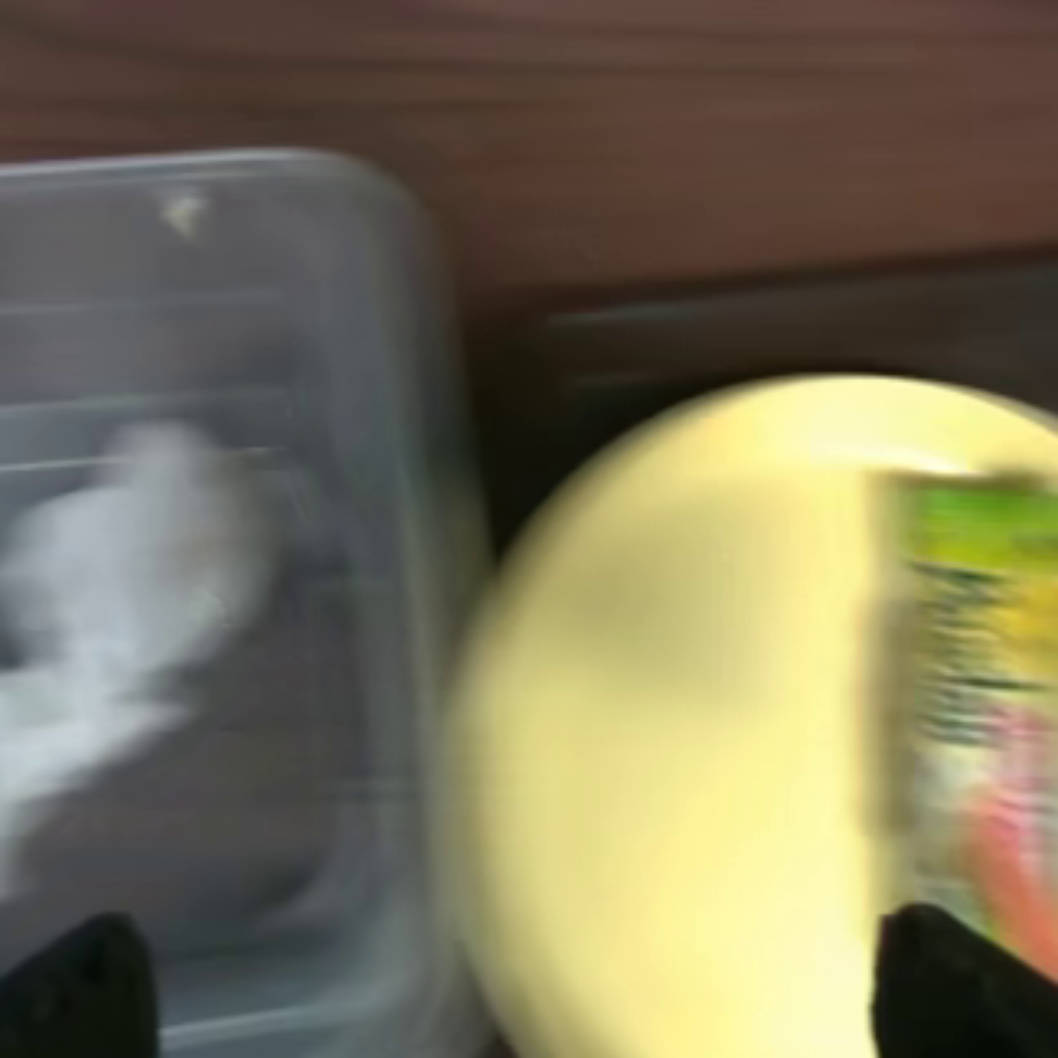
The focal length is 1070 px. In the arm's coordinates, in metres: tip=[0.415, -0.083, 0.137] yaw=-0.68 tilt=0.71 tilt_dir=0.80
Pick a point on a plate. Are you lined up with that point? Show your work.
Plate: pixel (674, 817)
Going straight down, the gripper lands at: (444, 903)
Gap right in the picture ≈ 0.050 m
Gap up in the picture ≈ 0.019 m
Picture right, in the arm's axes = (cos(yaw), sin(yaw)) = (cos(-0.68), sin(-0.68)) = (0.778, -0.629)
Picture up, in the arm's axes = (-sin(yaw), cos(yaw)) = (0.629, 0.778)
Move = gap right · picture right + gap up · picture up = 0.050 · (0.778, -0.629) + 0.019 · (0.629, 0.778) = (0.051, -0.017) m
Goal = tip + move = (0.415, -0.083) + (0.051, -0.017) = (0.466, -0.100) m
Length of the move = √(0.051² + (-0.017)²) = 0.054 m
Lined up (within 0.02 m)? 0.054 ≥ 0.02, so no
